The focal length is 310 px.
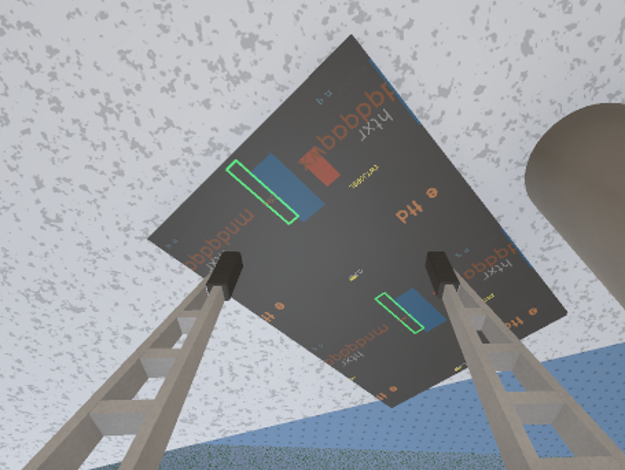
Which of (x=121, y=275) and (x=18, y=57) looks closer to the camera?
(x=18, y=57)

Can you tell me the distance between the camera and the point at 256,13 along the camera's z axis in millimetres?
103

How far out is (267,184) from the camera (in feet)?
0.43

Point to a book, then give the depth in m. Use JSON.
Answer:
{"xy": [356, 232], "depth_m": 0.139}

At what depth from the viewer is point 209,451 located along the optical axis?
1987mm

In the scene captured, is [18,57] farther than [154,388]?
No

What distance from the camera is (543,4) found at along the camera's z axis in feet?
0.30

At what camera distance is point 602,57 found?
3.85 inches

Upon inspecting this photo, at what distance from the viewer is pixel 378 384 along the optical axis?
0.648ft

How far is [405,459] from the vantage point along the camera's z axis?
6.436 feet

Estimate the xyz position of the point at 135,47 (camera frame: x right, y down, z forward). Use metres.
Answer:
(-0.063, -0.069, 0.114)

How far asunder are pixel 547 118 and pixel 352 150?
0.08m

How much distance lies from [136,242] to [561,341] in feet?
0.80

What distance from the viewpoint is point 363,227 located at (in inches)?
5.41

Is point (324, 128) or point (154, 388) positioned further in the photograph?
point (154, 388)

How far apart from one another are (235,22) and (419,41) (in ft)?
0.22

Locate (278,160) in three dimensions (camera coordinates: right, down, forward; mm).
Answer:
(-12, -31, 123)

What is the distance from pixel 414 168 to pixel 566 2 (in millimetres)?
78
